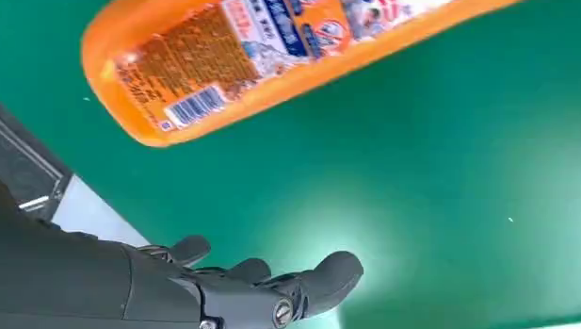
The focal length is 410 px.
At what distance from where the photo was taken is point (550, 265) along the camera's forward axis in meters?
0.478

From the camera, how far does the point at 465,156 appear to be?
35.6cm

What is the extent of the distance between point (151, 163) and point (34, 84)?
0.356ft

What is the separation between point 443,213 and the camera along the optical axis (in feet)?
1.345

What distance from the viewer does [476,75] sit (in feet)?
0.987

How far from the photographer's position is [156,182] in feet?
1.197

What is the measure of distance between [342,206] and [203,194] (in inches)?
5.24

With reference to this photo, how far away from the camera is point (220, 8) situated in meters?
0.185

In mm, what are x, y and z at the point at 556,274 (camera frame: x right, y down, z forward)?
(307, 128, 493)

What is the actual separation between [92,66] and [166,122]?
0.149 feet

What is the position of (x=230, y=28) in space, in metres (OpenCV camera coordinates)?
(-0.028, -0.063, 0.189)

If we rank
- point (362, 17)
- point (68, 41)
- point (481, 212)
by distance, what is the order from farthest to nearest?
point (481, 212) > point (68, 41) > point (362, 17)

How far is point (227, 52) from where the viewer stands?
19.5cm

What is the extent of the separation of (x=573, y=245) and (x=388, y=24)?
0.392 meters

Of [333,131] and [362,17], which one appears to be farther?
[333,131]

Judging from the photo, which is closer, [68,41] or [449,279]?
[68,41]

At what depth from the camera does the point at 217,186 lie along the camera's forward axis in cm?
37.2
